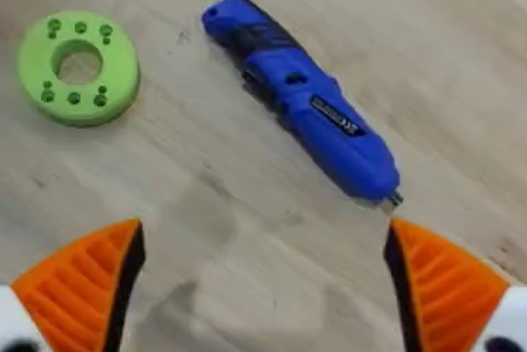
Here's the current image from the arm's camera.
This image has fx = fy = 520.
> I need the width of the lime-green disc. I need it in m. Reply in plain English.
To fit around the lime-green disc, the fingers should spread 0.087 meters.
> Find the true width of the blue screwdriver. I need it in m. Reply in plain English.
From the image, the width of the blue screwdriver is estimated at 0.055 meters.
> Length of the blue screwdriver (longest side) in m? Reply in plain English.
The estimate for the length of the blue screwdriver is 0.219 meters.
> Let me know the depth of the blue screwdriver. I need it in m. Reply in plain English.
The z-distance from the camera to the blue screwdriver is 0.400 meters.
